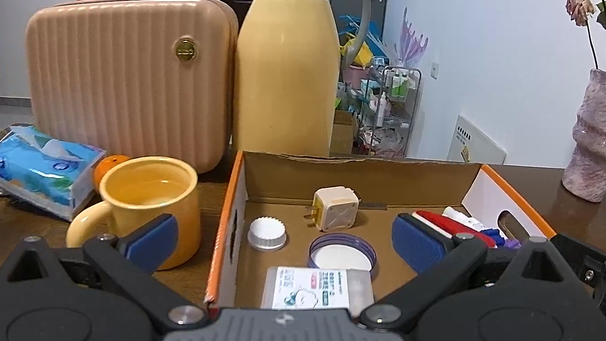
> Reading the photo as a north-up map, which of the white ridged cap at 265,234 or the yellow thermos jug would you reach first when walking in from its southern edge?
the white ridged cap
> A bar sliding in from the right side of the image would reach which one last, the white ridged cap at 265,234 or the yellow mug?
the yellow mug
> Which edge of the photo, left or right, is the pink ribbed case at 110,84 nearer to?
left
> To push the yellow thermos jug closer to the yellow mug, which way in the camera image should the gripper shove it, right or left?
left
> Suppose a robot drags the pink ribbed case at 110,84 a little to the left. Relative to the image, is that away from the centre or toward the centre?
away from the centre
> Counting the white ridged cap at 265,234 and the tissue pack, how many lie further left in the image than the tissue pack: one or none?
none
